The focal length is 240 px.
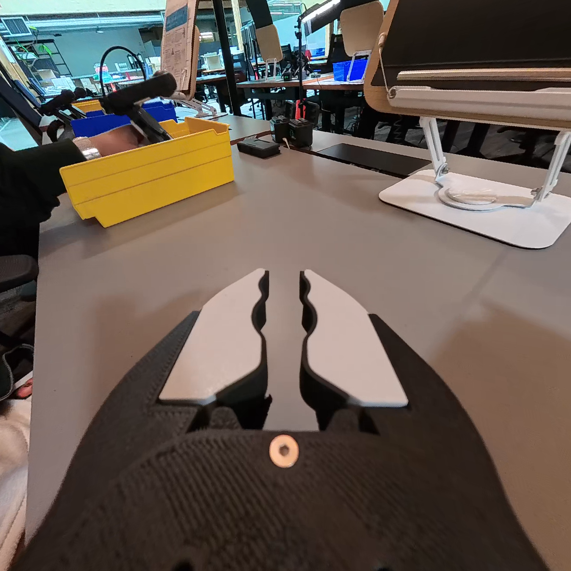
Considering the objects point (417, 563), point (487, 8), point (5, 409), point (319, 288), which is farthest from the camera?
point (5, 409)

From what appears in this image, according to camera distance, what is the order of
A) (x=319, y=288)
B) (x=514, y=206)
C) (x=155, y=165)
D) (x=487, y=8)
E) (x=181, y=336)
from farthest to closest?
1. (x=155, y=165)
2. (x=514, y=206)
3. (x=487, y=8)
4. (x=319, y=288)
5. (x=181, y=336)

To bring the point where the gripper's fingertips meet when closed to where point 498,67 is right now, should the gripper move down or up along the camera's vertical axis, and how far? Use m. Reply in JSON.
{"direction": "up", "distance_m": 0.200}

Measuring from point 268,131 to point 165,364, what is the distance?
35.71 inches

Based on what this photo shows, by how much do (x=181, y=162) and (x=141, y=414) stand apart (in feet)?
1.552

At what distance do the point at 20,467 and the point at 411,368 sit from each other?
0.329 metres

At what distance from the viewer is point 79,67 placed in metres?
4.417

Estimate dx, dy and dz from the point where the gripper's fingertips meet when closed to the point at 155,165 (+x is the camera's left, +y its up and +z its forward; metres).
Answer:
(0.220, 0.196, 0.261)

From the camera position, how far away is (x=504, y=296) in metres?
0.233

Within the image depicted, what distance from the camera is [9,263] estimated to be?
326mm

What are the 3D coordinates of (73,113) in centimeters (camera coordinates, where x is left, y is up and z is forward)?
(83.7, 67.7, 94.5)

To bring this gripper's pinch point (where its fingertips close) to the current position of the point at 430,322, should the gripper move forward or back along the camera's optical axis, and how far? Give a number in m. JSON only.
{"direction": "forward", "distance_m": 0.074}

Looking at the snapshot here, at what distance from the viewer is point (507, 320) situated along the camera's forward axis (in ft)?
0.702

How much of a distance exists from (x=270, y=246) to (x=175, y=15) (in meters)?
1.276

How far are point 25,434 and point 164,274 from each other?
0.667ft

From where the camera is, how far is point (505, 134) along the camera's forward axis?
2472 millimetres

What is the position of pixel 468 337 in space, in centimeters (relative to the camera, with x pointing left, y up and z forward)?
(-15.7, -4.5, 20.6)

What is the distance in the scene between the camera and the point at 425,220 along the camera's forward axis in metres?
0.343

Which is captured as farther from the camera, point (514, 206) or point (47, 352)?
point (514, 206)

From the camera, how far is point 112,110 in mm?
410

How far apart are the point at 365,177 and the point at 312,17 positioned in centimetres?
203.4

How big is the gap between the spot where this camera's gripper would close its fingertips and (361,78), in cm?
230.1

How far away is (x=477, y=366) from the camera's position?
187mm

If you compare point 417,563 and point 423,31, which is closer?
point 417,563

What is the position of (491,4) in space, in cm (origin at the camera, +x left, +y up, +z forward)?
(-19.2, 26.1, 22.2)

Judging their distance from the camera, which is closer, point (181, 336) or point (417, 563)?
point (417, 563)

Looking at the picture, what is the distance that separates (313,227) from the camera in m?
0.356
